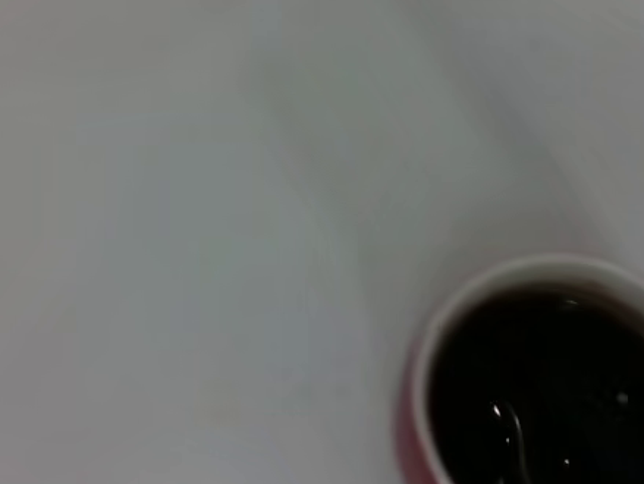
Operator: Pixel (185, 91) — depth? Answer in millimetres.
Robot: 354 mm
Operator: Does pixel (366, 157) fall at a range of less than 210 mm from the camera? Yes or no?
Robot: no
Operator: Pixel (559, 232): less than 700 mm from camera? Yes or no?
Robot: yes
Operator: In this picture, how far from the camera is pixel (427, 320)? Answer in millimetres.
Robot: 315 mm
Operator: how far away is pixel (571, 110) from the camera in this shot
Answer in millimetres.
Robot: 334 mm
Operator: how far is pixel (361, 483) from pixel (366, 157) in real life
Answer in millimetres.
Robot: 119 mm
